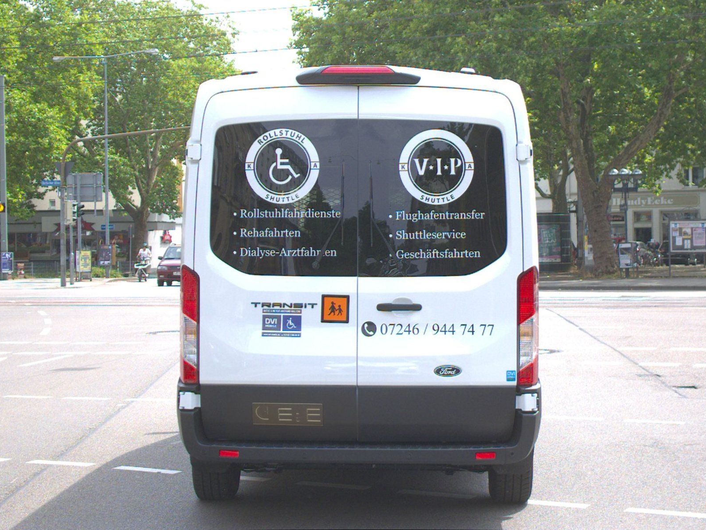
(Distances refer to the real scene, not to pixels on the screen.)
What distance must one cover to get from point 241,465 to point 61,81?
6858 centimetres

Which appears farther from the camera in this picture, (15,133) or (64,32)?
(64,32)

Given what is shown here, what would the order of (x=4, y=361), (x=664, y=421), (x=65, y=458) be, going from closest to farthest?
(x=65, y=458) → (x=664, y=421) → (x=4, y=361)

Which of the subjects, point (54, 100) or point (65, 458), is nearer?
point (65, 458)

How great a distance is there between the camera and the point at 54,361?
65.0 ft

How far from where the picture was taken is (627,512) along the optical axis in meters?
8.74

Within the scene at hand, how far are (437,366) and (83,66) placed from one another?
70864mm

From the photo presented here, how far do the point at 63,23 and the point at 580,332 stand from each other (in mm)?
56583

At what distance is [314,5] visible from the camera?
2137 inches

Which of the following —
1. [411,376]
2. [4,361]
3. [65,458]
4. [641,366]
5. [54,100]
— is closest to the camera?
[411,376]

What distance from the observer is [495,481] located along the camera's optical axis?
8750 mm

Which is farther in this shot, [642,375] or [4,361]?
[4,361]

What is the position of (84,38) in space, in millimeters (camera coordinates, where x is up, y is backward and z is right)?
(11181, -75326, -13375)

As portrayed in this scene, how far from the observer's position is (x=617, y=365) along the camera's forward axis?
17.3 metres

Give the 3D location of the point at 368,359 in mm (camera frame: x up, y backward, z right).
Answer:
(-475, -7651, 77)

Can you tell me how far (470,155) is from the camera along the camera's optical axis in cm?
774

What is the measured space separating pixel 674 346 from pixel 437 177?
1237cm

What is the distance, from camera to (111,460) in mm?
10730

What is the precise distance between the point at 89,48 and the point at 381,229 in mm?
70326

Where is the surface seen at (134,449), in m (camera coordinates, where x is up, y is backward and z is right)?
(-1.35, -11.17, -1.61)

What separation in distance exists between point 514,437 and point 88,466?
387 centimetres

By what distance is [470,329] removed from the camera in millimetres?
7683

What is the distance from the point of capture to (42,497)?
9246mm
